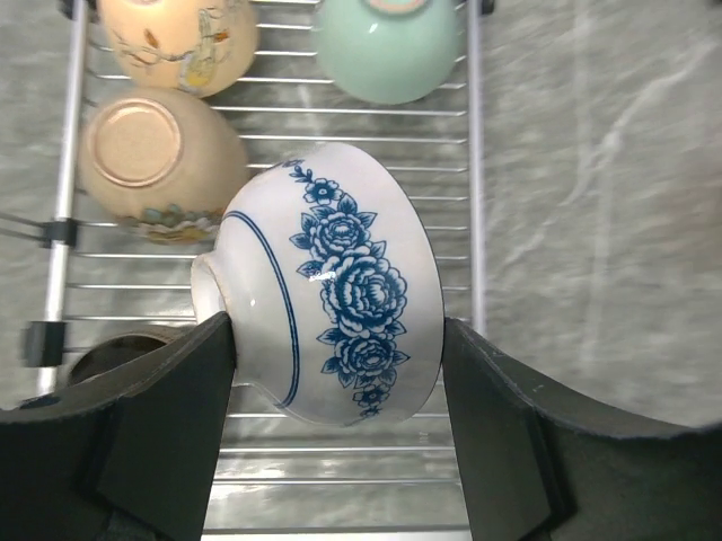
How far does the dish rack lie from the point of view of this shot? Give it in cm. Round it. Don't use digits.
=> Thirty-six centimetres
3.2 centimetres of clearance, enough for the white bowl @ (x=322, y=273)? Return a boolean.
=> False
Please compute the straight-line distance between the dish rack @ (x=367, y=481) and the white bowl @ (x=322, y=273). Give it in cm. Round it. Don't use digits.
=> Twenty-nine centimetres
